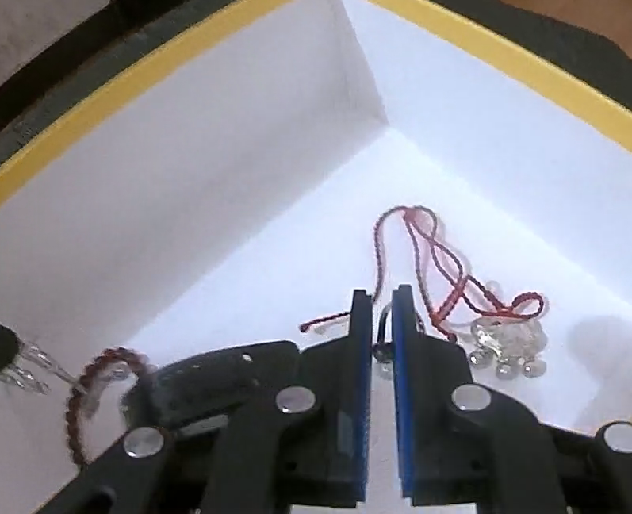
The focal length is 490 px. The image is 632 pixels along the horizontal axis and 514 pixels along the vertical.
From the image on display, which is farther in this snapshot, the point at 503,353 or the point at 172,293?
the point at 172,293

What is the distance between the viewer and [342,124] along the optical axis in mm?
300

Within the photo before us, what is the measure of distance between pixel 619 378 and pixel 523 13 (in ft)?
1.01

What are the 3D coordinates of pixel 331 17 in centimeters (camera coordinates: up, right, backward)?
(13.3, 0.6, -25.0)

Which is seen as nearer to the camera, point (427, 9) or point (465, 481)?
point (465, 481)

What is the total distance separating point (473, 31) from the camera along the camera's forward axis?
0.18m

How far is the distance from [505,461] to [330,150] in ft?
0.81

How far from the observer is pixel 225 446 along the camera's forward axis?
0.239ft

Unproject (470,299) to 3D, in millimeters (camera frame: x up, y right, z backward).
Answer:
(-22, 76, -234)

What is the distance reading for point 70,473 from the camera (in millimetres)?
222

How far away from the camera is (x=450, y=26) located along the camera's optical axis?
190 millimetres

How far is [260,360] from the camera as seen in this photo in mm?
184

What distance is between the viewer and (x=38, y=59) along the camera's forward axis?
1055mm

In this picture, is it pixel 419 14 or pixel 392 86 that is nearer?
pixel 419 14

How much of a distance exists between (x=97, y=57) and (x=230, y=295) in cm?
119.6

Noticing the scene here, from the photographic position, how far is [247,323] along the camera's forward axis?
0.25m

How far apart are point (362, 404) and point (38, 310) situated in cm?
23.8
